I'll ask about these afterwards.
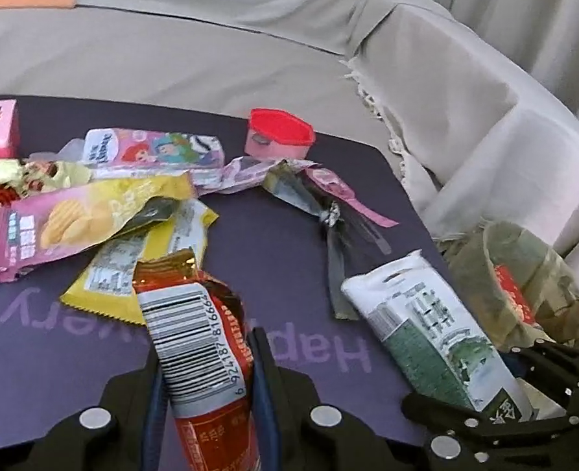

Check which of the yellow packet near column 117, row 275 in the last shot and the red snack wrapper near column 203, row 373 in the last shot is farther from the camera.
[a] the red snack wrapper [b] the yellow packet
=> b
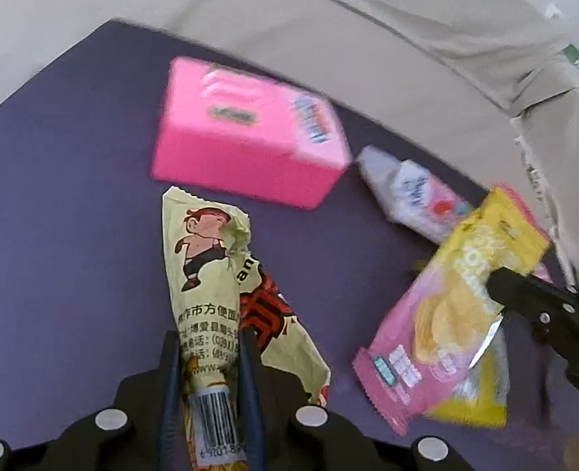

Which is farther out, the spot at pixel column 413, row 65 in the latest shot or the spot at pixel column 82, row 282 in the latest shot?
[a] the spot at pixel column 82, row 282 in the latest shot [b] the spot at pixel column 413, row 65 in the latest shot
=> b
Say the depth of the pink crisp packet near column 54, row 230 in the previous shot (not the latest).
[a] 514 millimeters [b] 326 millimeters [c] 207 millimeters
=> c
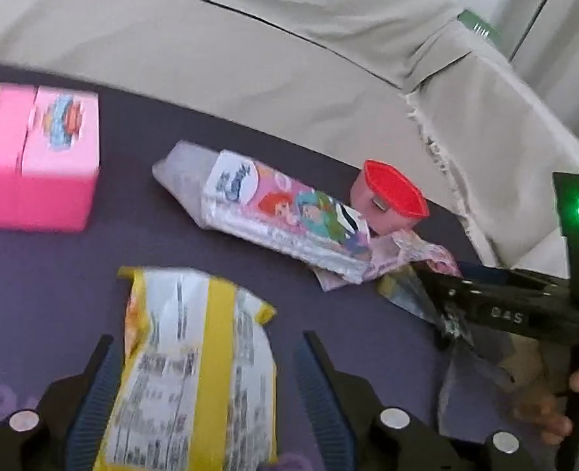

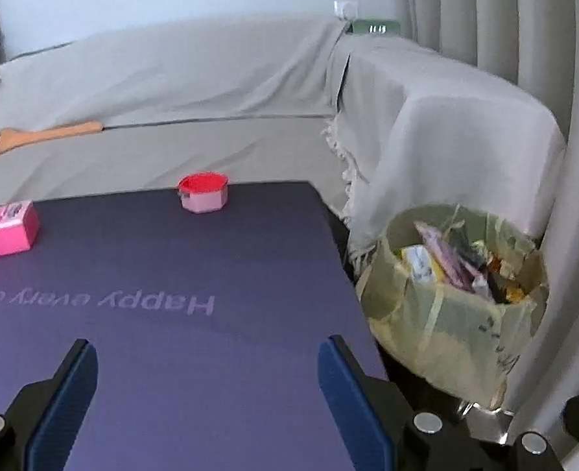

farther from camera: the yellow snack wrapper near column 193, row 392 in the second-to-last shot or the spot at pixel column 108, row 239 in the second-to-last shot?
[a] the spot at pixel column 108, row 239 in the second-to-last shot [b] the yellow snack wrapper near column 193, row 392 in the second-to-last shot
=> a
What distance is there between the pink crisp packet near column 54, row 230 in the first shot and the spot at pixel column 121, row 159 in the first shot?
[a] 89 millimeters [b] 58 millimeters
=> a
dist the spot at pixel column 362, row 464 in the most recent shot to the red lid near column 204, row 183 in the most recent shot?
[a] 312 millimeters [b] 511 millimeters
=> b
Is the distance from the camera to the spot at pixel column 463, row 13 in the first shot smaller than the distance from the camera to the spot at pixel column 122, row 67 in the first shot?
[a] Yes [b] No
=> b
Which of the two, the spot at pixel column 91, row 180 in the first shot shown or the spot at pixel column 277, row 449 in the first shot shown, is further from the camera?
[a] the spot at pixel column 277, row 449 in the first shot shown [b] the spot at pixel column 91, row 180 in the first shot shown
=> b
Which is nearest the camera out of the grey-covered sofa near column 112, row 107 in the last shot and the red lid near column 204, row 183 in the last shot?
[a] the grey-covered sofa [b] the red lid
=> b
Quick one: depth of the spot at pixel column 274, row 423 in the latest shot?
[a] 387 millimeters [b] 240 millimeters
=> b
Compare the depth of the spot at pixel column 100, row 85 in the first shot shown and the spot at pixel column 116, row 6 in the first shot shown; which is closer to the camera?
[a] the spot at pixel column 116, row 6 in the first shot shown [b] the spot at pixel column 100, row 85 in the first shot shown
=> b
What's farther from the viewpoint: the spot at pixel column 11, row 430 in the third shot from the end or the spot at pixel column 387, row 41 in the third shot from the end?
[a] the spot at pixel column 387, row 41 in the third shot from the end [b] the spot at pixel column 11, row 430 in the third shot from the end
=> a
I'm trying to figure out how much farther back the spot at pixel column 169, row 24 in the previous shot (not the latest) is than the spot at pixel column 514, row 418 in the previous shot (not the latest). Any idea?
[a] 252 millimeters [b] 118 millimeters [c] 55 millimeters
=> a
